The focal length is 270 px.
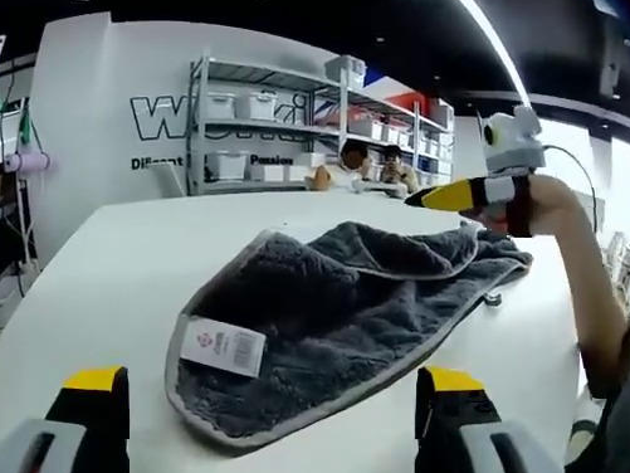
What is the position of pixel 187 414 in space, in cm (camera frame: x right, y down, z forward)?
(-6.3, 9.1, 10.2)

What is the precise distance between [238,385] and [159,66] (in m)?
2.911

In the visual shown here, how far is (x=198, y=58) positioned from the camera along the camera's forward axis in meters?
2.109

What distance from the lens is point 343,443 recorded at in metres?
0.113

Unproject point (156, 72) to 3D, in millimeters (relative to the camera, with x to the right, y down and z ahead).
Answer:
(-1491, -1666, 1904)

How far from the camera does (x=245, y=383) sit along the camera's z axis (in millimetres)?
142

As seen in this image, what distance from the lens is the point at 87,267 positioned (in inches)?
11.13

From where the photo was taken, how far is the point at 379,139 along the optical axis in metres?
3.198

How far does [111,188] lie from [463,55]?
4.827 metres

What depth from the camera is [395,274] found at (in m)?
0.268

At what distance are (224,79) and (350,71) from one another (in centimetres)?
139.8

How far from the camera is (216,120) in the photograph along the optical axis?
6.282 feet

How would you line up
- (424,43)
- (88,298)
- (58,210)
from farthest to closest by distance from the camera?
(424,43), (58,210), (88,298)

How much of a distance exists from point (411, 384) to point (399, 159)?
9.758 feet

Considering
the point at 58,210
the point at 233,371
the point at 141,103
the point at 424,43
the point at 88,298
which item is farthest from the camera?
the point at 424,43

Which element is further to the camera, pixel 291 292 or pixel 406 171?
pixel 406 171

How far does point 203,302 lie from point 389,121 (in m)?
4.419

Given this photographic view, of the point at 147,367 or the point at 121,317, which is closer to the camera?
the point at 147,367

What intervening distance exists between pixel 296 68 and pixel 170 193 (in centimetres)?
210.0

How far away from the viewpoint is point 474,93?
4193 mm

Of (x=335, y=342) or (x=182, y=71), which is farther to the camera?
(x=182, y=71)

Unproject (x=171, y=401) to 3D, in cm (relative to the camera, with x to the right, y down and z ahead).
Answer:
(-7.3, 8.7, 10.4)

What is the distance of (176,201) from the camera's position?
2.837ft
